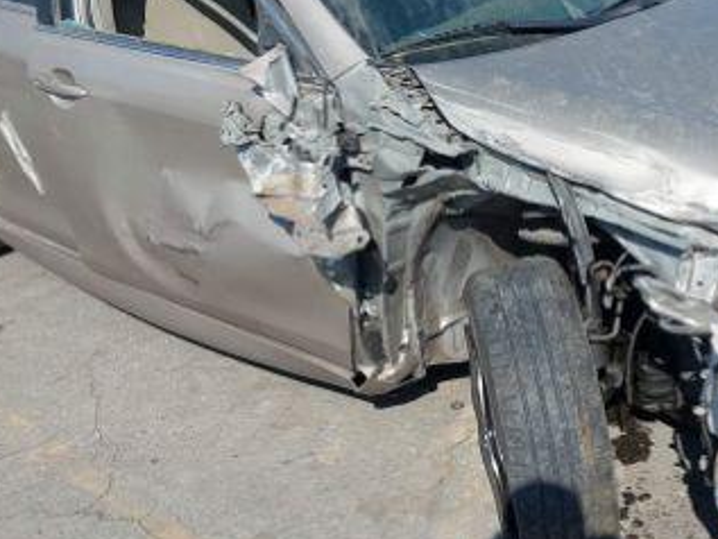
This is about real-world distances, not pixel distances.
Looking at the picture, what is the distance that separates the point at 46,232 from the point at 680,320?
8.32 ft

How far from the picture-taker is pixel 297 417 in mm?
3706

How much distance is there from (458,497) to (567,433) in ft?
2.02

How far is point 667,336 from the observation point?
112 inches

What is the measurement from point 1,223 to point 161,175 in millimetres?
1268

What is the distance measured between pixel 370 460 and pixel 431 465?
0.18 m

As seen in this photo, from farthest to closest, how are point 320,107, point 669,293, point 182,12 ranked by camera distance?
point 182,12, point 320,107, point 669,293

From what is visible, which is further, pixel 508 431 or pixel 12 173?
pixel 12 173

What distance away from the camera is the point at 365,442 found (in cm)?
352

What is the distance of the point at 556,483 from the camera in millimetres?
2710

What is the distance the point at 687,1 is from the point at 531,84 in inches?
30.8

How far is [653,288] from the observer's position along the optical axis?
2.49m

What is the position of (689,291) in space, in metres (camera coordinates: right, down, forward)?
(0.69, 0.05, 2.43)

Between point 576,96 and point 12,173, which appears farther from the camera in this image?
point 12,173

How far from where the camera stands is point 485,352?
9.13 feet

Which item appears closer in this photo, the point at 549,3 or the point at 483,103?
the point at 483,103

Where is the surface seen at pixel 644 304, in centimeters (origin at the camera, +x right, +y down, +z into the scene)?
(65, 8, 268)

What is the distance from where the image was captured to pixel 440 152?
277 centimetres

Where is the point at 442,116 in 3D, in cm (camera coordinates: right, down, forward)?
(20, -36, 280)

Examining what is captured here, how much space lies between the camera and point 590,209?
102 inches

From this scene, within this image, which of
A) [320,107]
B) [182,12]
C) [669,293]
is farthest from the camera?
[182,12]

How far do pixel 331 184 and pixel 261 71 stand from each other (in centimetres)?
38

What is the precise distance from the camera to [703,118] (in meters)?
2.60
